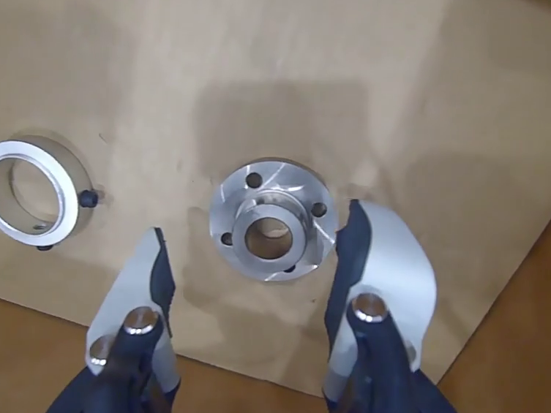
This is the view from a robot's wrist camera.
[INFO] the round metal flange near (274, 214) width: 2.2 in.
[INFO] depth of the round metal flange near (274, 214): 5.7 in.
